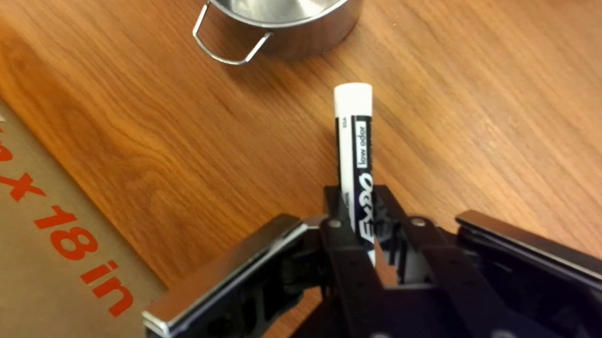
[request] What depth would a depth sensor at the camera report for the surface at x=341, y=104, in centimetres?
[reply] approx. 16.8 centimetres
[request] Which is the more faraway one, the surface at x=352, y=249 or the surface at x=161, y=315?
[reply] the surface at x=352, y=249
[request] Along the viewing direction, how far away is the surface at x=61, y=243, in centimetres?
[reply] approx. 20.9 centimetres
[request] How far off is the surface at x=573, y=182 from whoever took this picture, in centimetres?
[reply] approx. 22.2 centimetres
